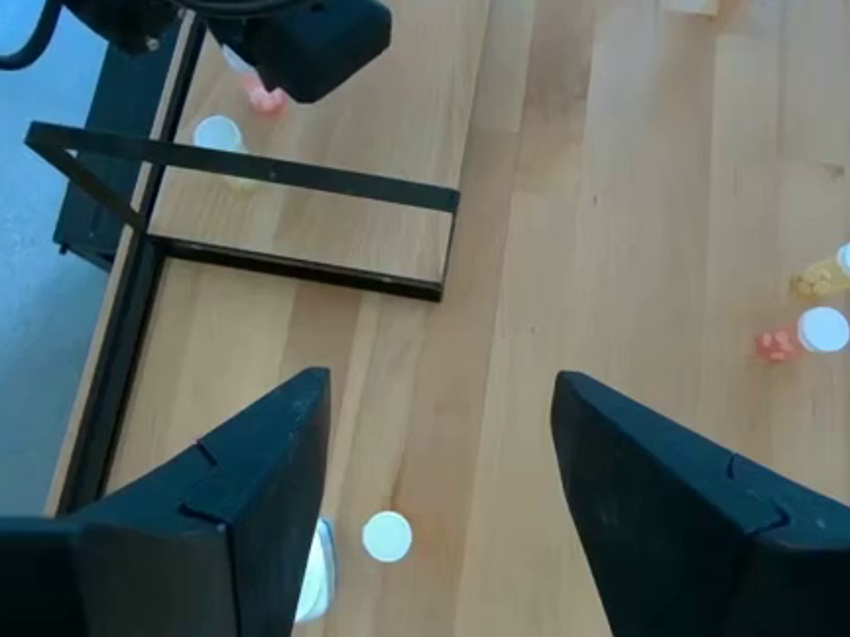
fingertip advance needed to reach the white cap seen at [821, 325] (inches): 10.0
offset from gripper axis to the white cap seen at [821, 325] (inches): right 9.9 and down 3.8
